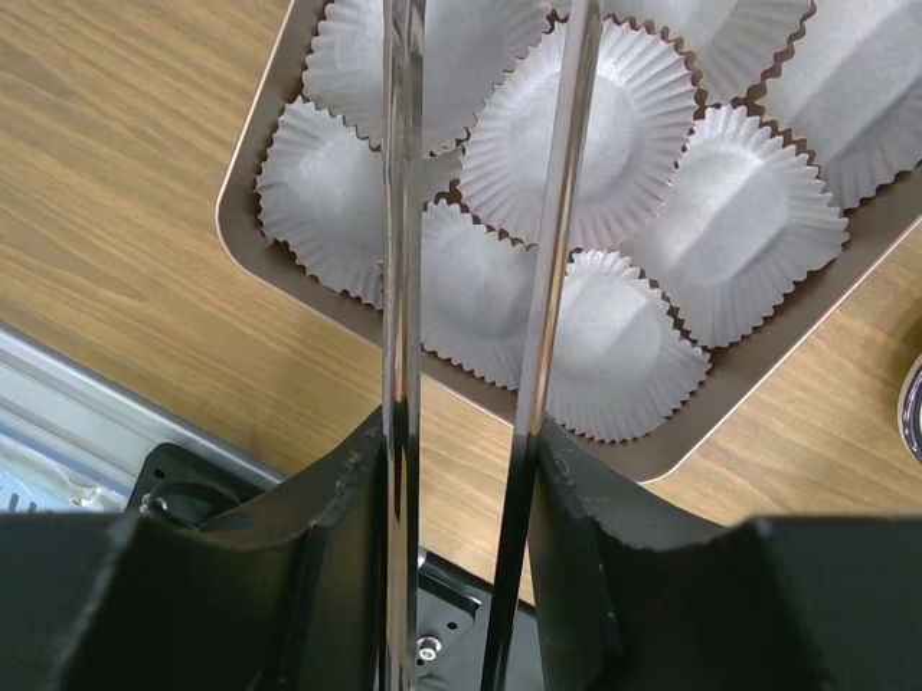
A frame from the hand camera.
Would the gripper still be short of the brown box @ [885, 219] after advancing 10 centimetres in the direction it points? Write 1 for yes and 0 for no.
0
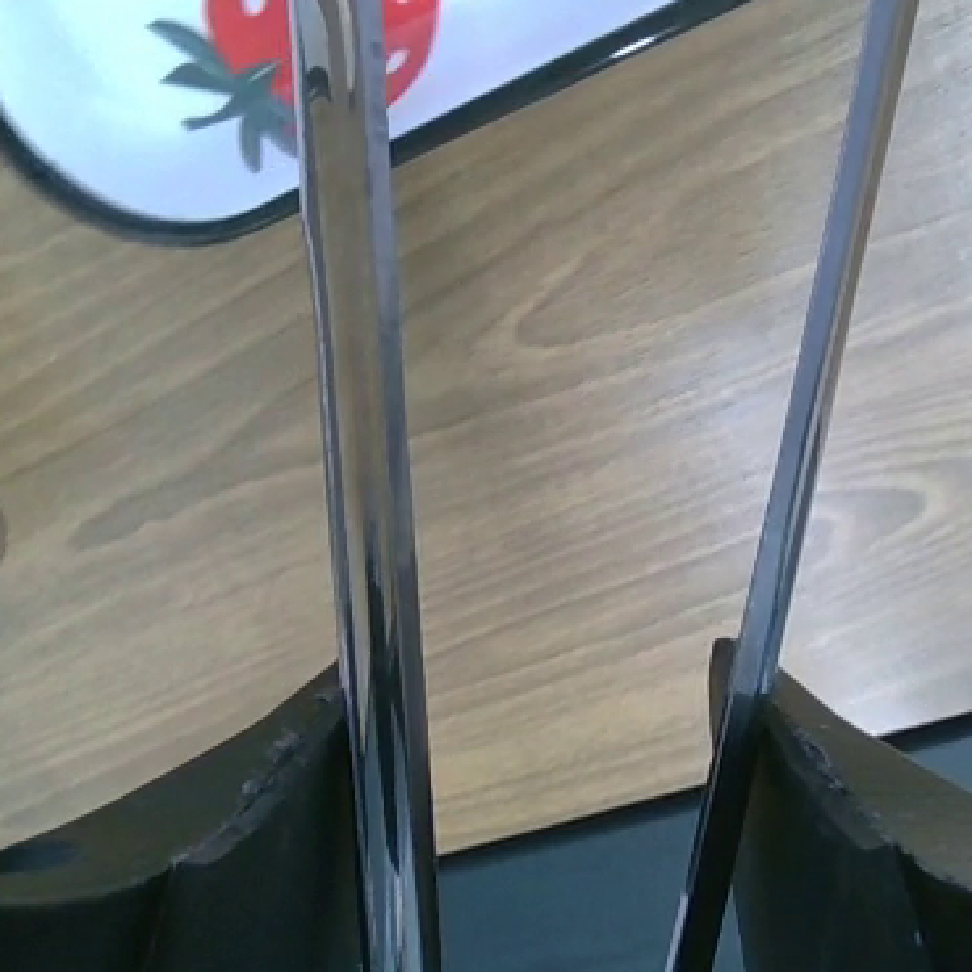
Would the gripper still be short of the white strawberry-print tray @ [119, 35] after advancing 7 centimetres in the direction it points? Write 1 for yes and 0 for no.
1
